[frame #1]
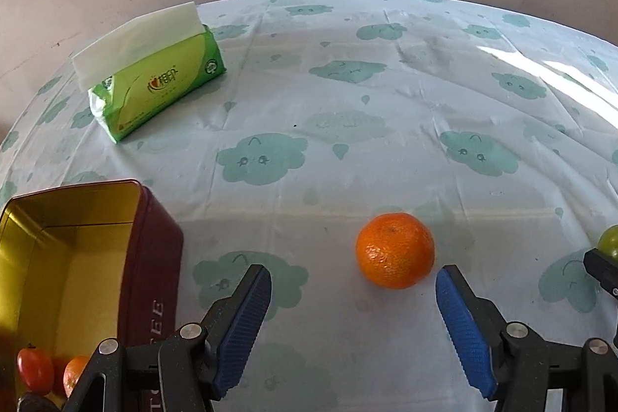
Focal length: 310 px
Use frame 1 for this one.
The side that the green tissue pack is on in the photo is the left.
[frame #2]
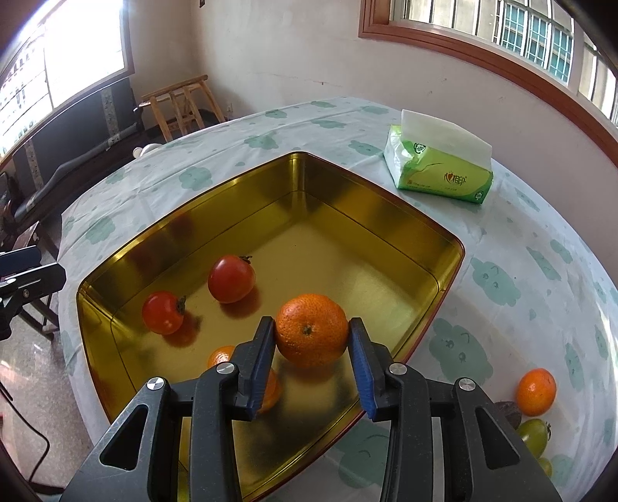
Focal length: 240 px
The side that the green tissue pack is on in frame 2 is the right.
